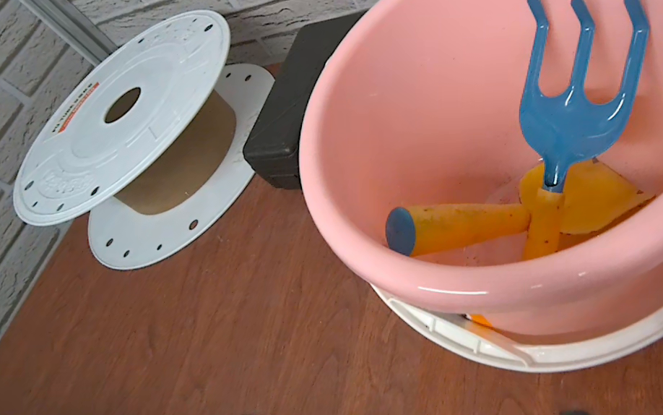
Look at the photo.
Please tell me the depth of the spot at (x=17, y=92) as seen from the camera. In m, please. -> 0.841 metres.
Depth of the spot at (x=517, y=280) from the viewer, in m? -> 0.156 metres.
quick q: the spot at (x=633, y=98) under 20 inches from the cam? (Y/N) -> Y.
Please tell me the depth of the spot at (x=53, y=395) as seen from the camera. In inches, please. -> 23.5 inches.
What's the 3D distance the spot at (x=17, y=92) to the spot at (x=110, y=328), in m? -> 0.447 metres.
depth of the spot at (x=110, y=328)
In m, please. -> 0.600 metres.
